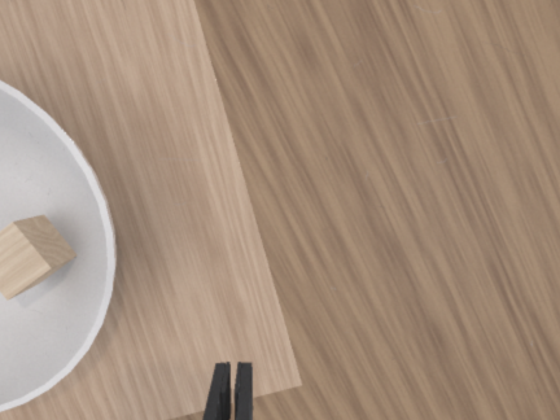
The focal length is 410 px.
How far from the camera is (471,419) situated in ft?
0.805

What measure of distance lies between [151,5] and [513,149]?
20.5 centimetres

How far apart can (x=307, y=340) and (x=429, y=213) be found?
0.329 feet

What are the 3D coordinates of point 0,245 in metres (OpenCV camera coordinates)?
(-0.131, 0.017, 0.191)

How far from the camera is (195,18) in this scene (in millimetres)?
215

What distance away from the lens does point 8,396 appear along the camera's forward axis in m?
0.184

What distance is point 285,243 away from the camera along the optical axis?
0.755 ft

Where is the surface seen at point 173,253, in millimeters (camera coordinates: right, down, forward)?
(-60, 25, 228)

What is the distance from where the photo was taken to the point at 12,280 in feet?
0.634

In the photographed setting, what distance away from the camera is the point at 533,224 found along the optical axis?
0.764 ft

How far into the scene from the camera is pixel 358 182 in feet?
0.747

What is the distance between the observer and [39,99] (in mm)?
217
